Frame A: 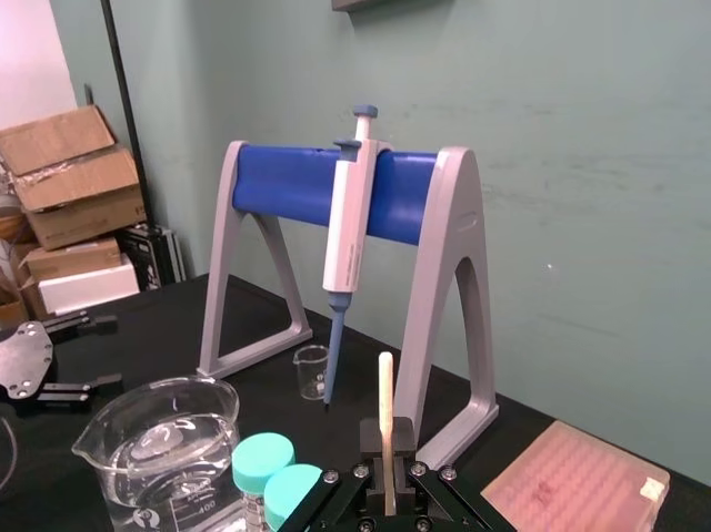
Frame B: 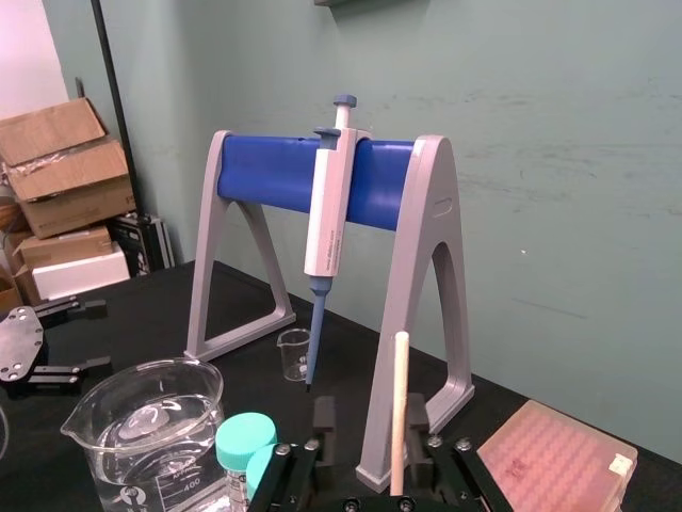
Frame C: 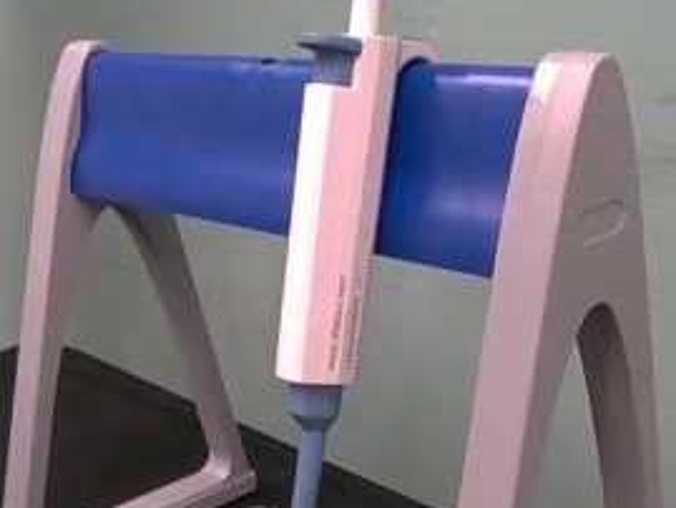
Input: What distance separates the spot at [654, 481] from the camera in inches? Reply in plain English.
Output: Roughly 15.0 inches from the viewpoint.
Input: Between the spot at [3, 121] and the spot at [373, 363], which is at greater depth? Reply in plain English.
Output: That would be the spot at [3, 121].
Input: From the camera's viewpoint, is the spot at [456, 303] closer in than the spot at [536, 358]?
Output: no
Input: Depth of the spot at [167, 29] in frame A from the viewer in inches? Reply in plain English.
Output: The depth is 53.3 inches.
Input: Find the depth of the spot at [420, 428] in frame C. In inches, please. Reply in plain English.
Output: 38.7 inches, roughly.
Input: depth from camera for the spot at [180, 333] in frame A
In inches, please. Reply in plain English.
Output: Its depth is about 25.7 inches.
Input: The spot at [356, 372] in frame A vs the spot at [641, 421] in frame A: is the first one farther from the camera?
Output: no
